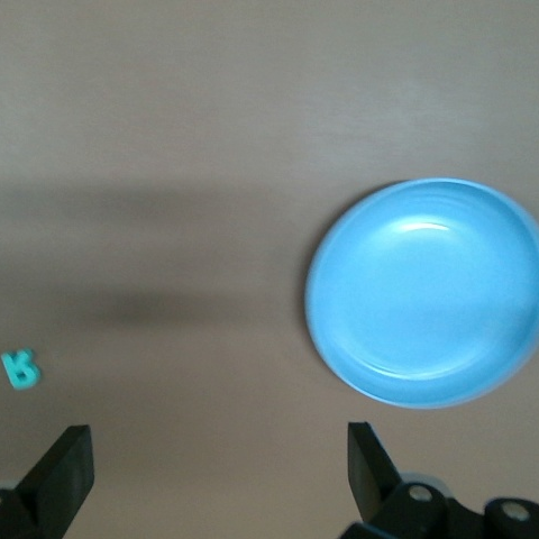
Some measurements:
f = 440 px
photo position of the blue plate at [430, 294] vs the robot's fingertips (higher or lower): Higher.
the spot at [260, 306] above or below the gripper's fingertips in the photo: Above.
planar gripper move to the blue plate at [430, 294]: 0.169m to the right, 0.015m up.
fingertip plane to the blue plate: 0.211m.
